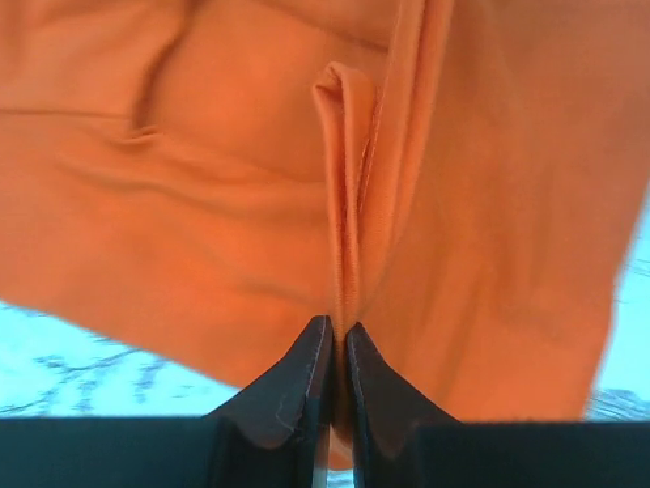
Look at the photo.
How far is the spot at (348, 54) away from the spot at (92, 280), in mm?
about 142 millimetres
How far away from the viewer does the spot at (348, 54) sit, in mm?
about 216 millimetres
what depth is the spot at (602, 172) at
In mm, please.
about 210 millimetres
From the spot at (457, 407), how far is the spot at (221, 182), in mm?
about 132 millimetres
